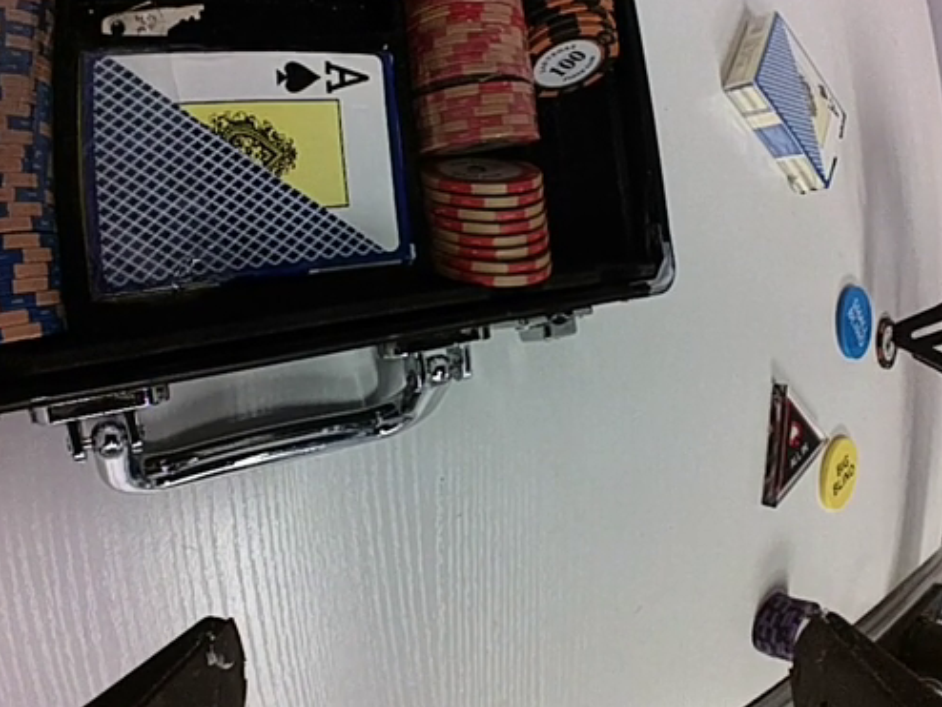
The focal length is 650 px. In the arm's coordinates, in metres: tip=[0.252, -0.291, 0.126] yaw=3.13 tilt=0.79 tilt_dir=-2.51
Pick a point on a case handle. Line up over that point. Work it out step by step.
Case handle: at (266, 444)
Where the gripper would land: (273, 498)
Gap right in the picture ≈ -0.003 m
Gap up in the picture ≈ 0.019 m
Picture right, in the arm's axes = (cos(yaw), sin(yaw)) = (cos(3.13), sin(3.13)) = (-1.000, 0.012)
Picture up, in the arm's axes = (-sin(yaw), cos(yaw)) = (-0.012, -1.000)
Move = gap right * picture right + gap up * picture up = -0.003 * (-1.000, 0.012) + 0.019 * (-0.012, -1.000) = (0.003, -0.019) m
Target = tip + move = (0.252, -0.291) + (0.003, -0.019) = (0.255, -0.310) m
Distance to move = sqrt(0.003^2 + (-0.019)^2) = 0.019 m
Already lined up (within 0.02 m)? 0.019 < 0.02, so yes
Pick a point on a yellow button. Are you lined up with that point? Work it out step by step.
Yellow button: at (838, 475)
Where the gripper would land: (273, 498)
Gap right in the picture ≈ 0.358 m
Gap up in the picture ≈ -0.044 m, ignoring height (the point only appears above the landing spot because of the viewpoint)
Picture right, in the arm's axes = (cos(yaw), sin(yaw)) = (cos(3.13), sin(3.13)) = (-1.000, 0.012)
Picture up, in the arm's axes = (-sin(yaw), cos(yaw)) = (-0.012, -1.000)
Move = gap right * picture right + gap up * picture up = 0.358 * (-1.000, 0.012) + (-0.044) * (-0.012, -1.000) = (-0.357, 0.048) m
Target = tip + move = (0.252, -0.291) + (-0.357, 0.048) = (-0.105, -0.243) m
Distance to move = sqrt((-0.357)^2 + 0.048^2) = 0.360 m
Lined up (within 0.02 m)? 0.360 >= 0.02, so no
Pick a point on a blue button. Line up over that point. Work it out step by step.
Blue button: at (855, 317)
Where the gripper would land: (273, 498)
Gap right in the picture ≈ 0.373 m
Gap up in the picture ≈ 0.062 m
Picture right, in the arm's axes = (cos(yaw), sin(yaw)) = (cos(3.13), sin(3.13)) = (-1.000, 0.012)
Picture up, in the arm's axes = (-sin(yaw), cos(yaw)) = (-0.012, -1.000)
Move = gap right * picture right + gap up * picture up = 0.373 * (-1.000, 0.012) + 0.062 * (-0.012, -1.000) = (-0.374, -0.058) m
Target = tip + move = (0.252, -0.291) + (-0.374, -0.058) = (-0.122, -0.349) m
Distance to move = sqrt((-0.374)^2 + (-0.058)^2) = 0.378 m
Already lined up (within 0.02 m)? 0.378 >= 0.02, so no
